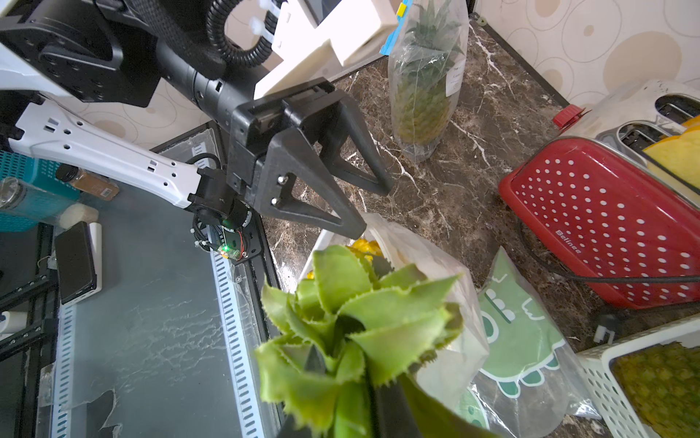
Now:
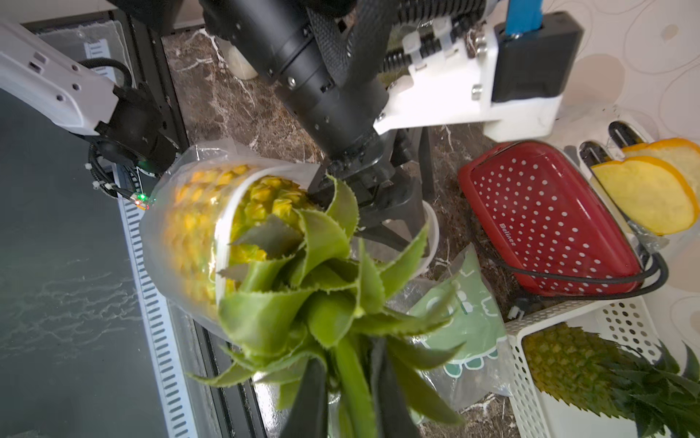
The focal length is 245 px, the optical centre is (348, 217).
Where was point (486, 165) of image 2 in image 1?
[522, 172]
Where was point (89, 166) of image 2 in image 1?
[192, 231]
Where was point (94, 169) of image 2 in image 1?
[195, 232]
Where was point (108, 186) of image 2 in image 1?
[204, 243]
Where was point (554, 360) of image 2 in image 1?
[666, 390]
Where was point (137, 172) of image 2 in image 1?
[222, 229]
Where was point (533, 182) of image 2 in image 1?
[574, 179]
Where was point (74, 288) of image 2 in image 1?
[182, 324]
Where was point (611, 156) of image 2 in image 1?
[666, 132]
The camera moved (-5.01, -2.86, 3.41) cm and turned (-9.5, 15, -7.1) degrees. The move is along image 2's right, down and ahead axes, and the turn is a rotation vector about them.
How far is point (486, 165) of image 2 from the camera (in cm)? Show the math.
Same point in image 1: (522, 172)
Lens distortion: small
Corrected for the turn = (522, 172) rotated by (9.5, -15, 7.1) degrees = (449, 154)
Disparity in x = 449 - 486 = -37 px
Pixels from centre = 449 - 348 = 101 px
Depth = (focal length · move right - pixels from centre · move ahead) / disparity = (245 · (-5.01) - 101 · 3.41) / (-37) = (-1227.45 - 344.41) / (-37) = -1571.86 / (-37) = 42.5 cm
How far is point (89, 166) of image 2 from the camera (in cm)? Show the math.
Same point in image 1: (192, 231)
Lens distortion: small
Corrected for the turn = (192, 231) rotated by (9.5, -15, 7.1) degrees = (80, 159)
Disparity in x = 80 - 89 = -9 px, too small to triangulate
Depth ≈ 41.0 cm
